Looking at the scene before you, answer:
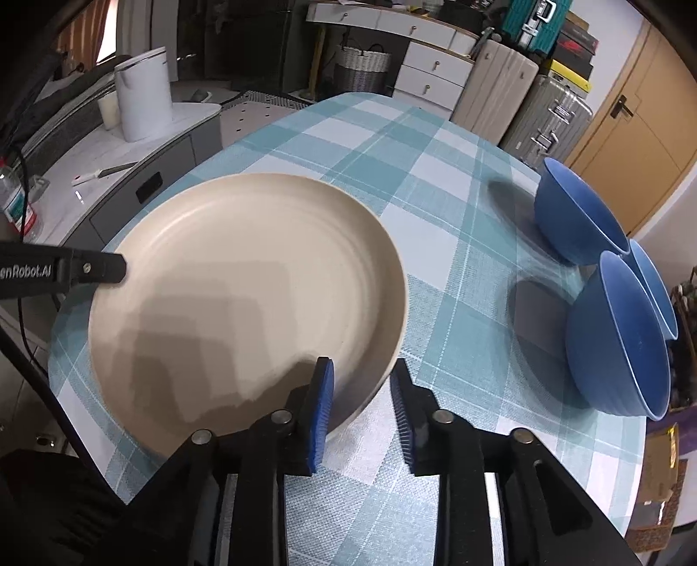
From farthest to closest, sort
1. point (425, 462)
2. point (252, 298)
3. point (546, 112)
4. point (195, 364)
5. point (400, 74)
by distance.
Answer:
point (400, 74), point (546, 112), point (252, 298), point (195, 364), point (425, 462)

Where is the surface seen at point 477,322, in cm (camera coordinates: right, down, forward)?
(9.2, 1.6, 19.6)

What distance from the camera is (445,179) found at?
29.0 centimetres

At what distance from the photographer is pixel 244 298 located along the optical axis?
150 mm

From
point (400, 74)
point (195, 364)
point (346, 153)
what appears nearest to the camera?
point (195, 364)

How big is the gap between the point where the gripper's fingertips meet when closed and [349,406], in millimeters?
22

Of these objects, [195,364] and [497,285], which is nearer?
[195,364]

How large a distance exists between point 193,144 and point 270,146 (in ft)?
1.319

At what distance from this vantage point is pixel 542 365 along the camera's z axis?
19.0cm

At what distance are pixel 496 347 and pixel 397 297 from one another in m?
0.107

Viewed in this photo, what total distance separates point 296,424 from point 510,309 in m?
0.208

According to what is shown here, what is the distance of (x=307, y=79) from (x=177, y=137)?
58.07 inches

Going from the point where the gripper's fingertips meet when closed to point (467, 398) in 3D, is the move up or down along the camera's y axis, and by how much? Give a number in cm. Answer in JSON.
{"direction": "down", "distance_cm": 2.9}

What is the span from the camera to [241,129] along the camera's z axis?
102.2 centimetres

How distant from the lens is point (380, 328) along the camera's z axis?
13.9 cm

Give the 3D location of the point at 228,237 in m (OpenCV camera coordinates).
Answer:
(-0.090, -0.044, 0.166)

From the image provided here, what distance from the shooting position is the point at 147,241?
0.464 ft

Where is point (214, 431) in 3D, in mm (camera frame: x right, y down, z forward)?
(-73, 65, 109)

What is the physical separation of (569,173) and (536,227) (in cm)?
11.6

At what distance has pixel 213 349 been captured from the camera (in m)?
0.132

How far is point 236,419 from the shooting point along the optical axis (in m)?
0.115

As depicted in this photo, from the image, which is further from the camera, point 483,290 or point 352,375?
point 483,290

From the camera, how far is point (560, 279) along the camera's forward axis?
0.835 feet

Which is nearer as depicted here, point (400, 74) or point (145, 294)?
point (145, 294)

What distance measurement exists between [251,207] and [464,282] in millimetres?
180

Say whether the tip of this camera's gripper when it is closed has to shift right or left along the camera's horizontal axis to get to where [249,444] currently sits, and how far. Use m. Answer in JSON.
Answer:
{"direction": "left", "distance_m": 0.032}

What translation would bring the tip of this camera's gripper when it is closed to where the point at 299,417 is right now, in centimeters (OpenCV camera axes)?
(-2.0, 0.0, -5.3)
